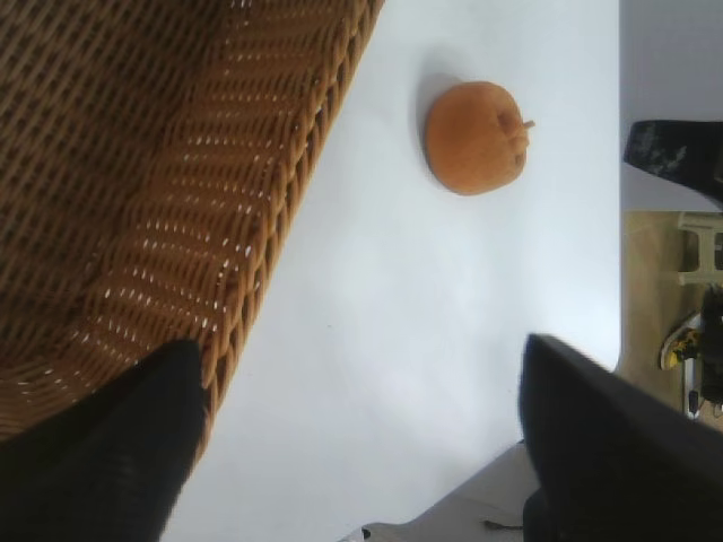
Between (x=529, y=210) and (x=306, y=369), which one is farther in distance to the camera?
(x=529, y=210)

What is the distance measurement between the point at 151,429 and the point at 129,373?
1.1 centimetres

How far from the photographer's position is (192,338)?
220 millimetres

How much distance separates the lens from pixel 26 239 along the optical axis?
0.777 feet

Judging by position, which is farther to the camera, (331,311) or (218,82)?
(331,311)

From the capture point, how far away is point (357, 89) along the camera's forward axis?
38.0 centimetres

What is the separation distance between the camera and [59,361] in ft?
0.79

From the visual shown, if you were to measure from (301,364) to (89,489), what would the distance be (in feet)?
0.95

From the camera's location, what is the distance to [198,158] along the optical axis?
0.861 feet

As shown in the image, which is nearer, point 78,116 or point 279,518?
point 78,116

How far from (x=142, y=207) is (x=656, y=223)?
222.6 cm

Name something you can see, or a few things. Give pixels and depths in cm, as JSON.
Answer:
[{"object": "orange", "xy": [476, 137], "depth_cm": 40.1}]

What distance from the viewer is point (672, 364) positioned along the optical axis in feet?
7.75

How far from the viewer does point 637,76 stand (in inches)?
27.08

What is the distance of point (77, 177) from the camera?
249 millimetres

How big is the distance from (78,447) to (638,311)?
7.482 feet

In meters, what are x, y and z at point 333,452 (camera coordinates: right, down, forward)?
(-0.023, 0.130, 0.388)

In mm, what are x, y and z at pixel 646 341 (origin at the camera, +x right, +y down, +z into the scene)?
(1030, 318, 2177)
